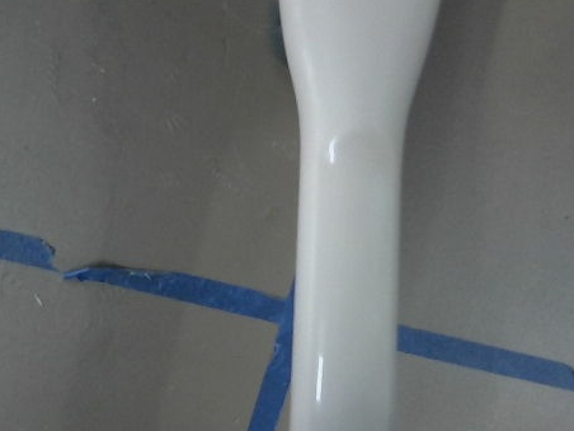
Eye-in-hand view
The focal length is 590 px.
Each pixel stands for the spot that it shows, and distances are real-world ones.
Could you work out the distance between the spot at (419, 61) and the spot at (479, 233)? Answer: about 0.084 metres
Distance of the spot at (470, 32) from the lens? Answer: about 0.183 metres
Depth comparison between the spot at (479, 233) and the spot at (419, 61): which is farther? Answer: the spot at (479, 233)
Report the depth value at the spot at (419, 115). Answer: about 0.187 metres
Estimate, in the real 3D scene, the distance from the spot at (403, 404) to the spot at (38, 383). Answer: about 0.130 metres
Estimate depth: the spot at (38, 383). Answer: about 0.199 metres
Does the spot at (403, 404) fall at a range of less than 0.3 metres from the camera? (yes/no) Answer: yes
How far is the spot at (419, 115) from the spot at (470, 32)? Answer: about 0.028 metres
